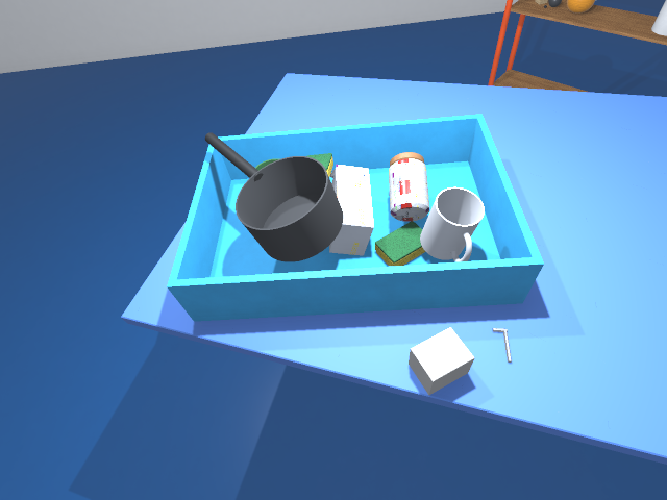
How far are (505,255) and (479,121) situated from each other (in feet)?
0.995

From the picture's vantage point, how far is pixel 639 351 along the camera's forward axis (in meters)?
0.632

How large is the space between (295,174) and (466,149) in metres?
0.420

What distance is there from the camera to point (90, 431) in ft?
5.027

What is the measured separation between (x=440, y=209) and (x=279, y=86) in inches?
29.62

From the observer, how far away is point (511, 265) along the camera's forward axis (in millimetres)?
614

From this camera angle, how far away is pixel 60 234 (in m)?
2.219

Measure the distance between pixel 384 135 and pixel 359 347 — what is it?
0.471 metres

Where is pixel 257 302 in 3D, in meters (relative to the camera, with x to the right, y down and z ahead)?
(-0.132, 0.092, 0.694)

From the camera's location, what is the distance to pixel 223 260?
826 millimetres

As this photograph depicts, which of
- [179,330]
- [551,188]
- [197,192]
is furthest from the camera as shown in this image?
[551,188]

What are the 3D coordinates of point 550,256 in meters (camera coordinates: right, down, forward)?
(0.414, 0.013, 0.757)

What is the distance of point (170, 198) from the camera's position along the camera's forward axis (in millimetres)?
2317

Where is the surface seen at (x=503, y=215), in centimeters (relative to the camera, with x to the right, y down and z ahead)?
(31.3, -6.4, 72.9)

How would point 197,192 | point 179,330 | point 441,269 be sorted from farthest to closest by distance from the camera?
1. point 197,192
2. point 179,330
3. point 441,269

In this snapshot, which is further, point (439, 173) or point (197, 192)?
point (439, 173)

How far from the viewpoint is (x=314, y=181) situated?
2.472 feet

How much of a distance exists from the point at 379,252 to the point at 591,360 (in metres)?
0.391

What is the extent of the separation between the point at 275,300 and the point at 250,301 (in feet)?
0.144

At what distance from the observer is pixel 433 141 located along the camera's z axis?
894 millimetres

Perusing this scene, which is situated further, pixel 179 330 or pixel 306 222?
pixel 179 330

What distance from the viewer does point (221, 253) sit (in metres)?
0.838
